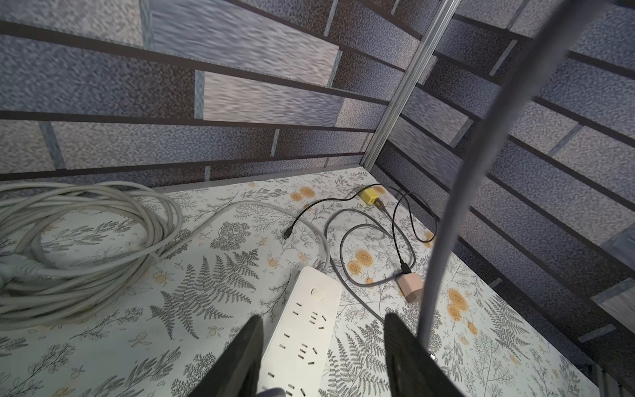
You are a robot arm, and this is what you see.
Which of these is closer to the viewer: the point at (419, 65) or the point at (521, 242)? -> the point at (521, 242)
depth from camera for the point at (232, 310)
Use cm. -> 30.5 cm
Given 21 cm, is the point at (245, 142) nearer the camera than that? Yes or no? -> no
